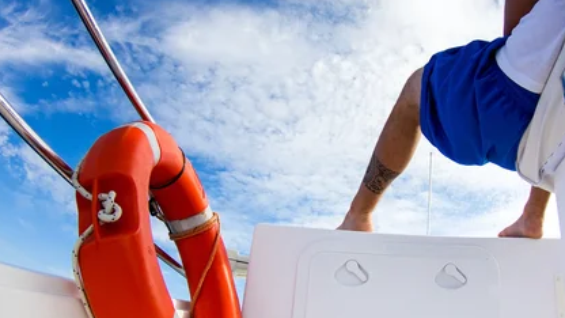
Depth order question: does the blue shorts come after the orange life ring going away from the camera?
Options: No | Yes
Yes
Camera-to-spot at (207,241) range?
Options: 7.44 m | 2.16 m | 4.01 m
2.16 m
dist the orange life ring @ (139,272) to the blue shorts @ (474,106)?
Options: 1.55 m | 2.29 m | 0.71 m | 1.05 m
1.05 m
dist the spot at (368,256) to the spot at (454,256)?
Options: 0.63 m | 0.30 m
0.30 m
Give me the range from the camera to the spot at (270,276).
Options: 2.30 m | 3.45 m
2.30 m
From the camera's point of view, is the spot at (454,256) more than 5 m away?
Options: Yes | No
No
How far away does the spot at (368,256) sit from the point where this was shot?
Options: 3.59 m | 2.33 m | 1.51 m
2.33 m
